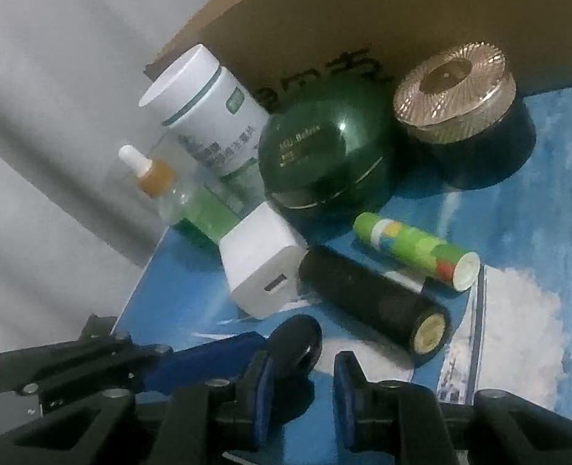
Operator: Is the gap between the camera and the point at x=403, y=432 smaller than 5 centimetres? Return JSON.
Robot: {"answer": false}
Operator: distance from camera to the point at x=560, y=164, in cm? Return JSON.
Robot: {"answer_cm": 17.8}
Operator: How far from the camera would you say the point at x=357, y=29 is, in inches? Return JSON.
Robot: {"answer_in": 8.8}
